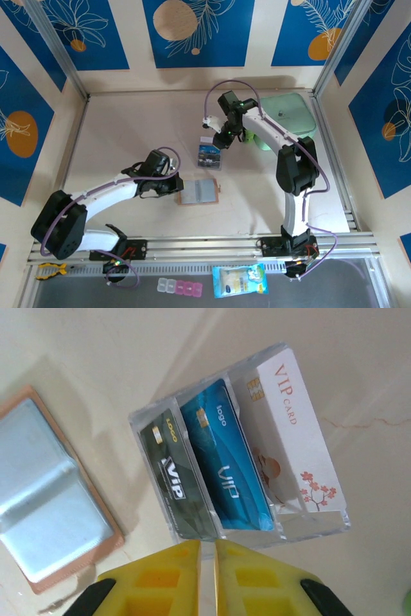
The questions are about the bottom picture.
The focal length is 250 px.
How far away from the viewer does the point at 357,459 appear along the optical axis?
0.183 metres

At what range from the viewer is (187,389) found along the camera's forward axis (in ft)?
0.507

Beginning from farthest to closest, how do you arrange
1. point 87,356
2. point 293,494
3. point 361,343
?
point 87,356 > point 361,343 > point 293,494

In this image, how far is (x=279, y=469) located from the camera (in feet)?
0.483

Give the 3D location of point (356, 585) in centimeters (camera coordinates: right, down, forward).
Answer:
(11.5, 9.4, 19.0)

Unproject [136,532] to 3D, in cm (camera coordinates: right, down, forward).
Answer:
(-5.7, 5.9, 21.3)

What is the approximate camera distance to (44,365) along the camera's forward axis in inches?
8.39

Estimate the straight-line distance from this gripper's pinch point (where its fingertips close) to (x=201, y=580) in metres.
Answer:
0.131

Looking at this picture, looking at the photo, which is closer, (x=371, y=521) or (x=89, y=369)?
(x=371, y=521)

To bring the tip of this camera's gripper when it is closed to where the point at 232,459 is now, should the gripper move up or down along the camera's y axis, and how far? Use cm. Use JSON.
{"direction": "up", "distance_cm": 3.5}

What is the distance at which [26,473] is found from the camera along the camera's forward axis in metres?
0.213

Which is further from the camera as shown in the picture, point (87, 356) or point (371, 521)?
point (87, 356)

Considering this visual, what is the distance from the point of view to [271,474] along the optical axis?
153 millimetres

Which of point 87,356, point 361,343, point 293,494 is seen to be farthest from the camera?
point 87,356

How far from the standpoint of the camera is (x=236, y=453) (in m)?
0.146

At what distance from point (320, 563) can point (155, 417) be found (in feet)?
0.541

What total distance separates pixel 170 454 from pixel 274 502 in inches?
2.93

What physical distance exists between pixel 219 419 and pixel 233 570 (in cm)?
9.7

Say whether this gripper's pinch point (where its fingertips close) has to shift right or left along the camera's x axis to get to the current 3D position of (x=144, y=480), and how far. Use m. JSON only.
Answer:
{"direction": "left", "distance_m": 0.050}

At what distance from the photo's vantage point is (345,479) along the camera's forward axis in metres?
0.185

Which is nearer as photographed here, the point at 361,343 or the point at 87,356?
the point at 361,343

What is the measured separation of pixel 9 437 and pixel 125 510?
0.116 m

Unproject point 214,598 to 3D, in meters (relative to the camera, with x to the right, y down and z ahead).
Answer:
(0.009, 0.113, 0.207)

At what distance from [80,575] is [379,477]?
0.255 meters

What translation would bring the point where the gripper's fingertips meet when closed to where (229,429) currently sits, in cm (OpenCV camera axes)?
(1.3, -5.2, 5.1)

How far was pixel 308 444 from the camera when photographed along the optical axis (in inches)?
5.14

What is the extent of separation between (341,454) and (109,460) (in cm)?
18.2
